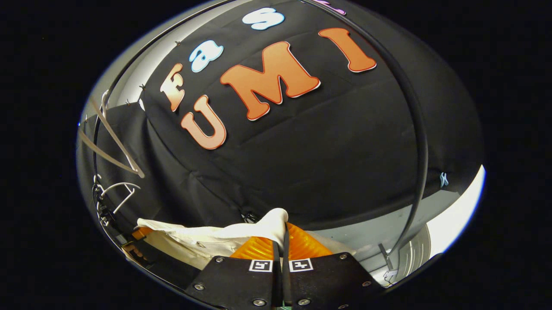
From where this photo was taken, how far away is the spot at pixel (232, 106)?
about 59.7 centimeters

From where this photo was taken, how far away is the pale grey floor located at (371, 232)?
about 70.1 centimeters

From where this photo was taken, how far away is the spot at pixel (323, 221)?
about 91.8 centimeters

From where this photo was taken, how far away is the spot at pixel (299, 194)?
about 79.9 centimeters

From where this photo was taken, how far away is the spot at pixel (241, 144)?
about 69.6 centimeters

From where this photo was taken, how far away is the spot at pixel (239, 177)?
about 83.1 centimeters

